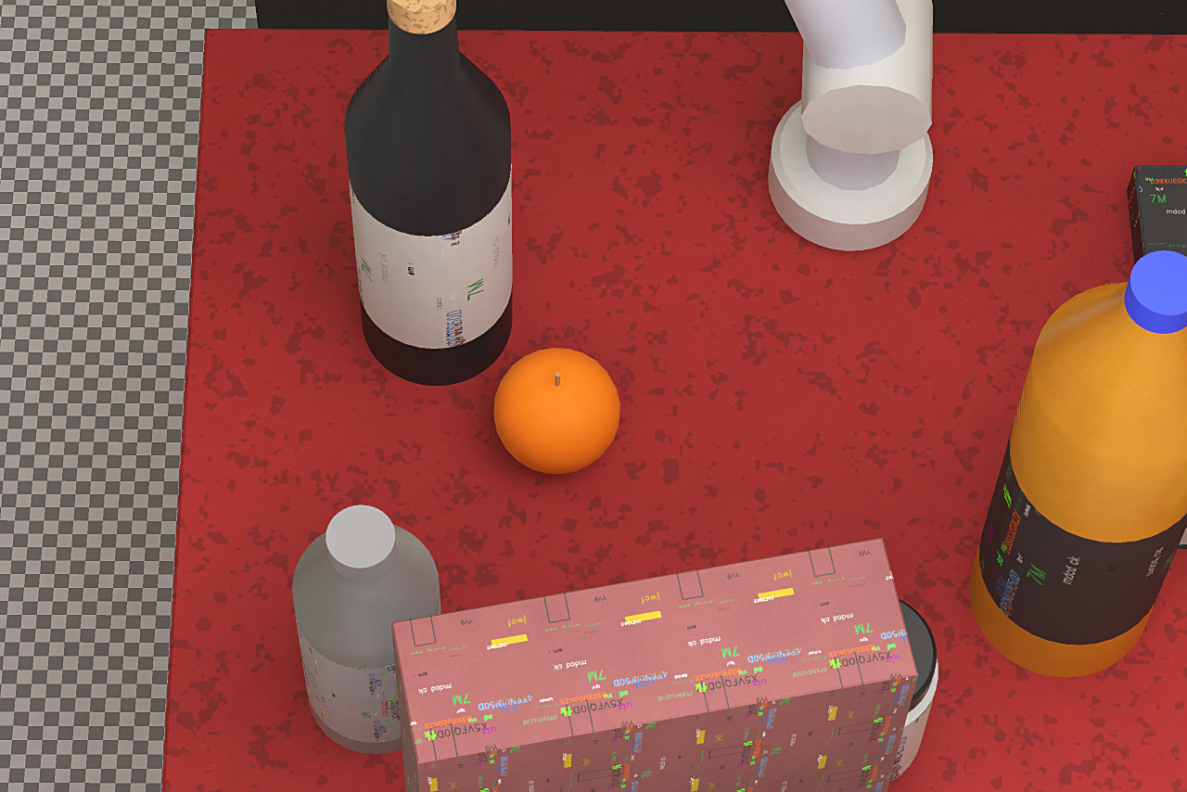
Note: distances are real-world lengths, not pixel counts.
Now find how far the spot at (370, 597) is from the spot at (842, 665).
The Euclidean distance from the spot at (842, 665) to the spot at (370, 597) measures 0.26 m.
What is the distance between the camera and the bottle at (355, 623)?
The distance between the lens and the bottle at (355, 623) is 1.48 m.
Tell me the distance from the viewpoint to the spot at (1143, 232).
In this image, the depth of the spot at (1143, 232) is roughly 1.71 m.
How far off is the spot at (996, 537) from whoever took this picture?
The distance from the camera to the spot at (996, 537) is 1.56 m.
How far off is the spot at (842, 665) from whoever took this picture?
Seen from the camera, the spot at (842, 665) lies at a depth of 1.31 m.
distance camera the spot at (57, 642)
In this image, the depth of the spot at (57, 642) is roughly 2.40 m.
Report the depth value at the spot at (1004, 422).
The z-distance from the camera to the spot at (1004, 422) is 1.69 m.
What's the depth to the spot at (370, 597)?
The spot at (370, 597) lies at roughly 1.48 m from the camera.
